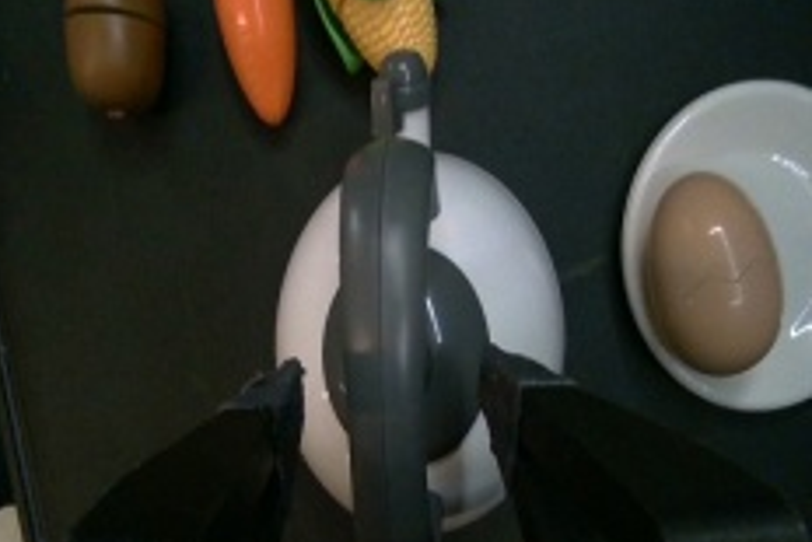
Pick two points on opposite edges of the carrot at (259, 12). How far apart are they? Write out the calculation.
Actual size ~ 2.7 cm
Endpoints: (219, 17), (292, 8)
Apparent size = sqrt((292 - 219)**2 + (17 - 8)**2) = 74 px
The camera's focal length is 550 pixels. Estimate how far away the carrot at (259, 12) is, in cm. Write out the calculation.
Depth = focal length * actual size / apparent size = 550 * 2.7 / 74 = 20.1 cm
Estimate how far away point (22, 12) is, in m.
0.25
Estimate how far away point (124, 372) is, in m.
0.24
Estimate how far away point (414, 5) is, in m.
0.20
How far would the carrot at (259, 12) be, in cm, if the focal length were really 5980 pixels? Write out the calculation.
Depth = focal length * actual size / apparent size = 5980 * 2.7 / 74 = 218.2 cm
